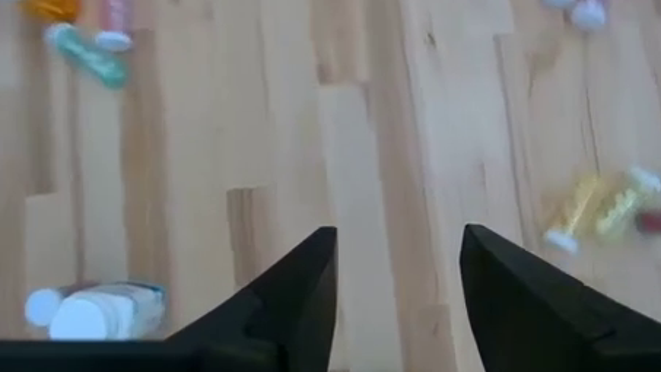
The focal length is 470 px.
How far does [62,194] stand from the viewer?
41.7 cm

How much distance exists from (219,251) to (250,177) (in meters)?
0.068

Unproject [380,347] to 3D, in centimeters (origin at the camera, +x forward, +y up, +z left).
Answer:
(39.1, -13.3, -4.1)

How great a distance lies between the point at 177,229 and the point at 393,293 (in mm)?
190

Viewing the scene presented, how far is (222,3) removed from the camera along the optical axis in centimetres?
41.7

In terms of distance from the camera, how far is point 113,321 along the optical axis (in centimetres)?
33.3

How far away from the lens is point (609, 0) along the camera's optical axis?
1.290ft

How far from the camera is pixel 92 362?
36mm

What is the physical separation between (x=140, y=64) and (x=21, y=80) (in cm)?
10.8

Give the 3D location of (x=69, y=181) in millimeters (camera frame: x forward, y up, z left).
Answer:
(417, 4, 226)

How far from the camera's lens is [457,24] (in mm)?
402

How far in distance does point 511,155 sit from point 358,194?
134 mm

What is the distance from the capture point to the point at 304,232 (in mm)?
401

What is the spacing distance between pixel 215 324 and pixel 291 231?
0.339m

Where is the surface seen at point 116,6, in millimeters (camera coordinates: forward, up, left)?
(414, 158, 188)

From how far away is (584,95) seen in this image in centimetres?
39.1

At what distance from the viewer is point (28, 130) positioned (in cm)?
42.2

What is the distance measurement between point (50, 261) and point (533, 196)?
414mm
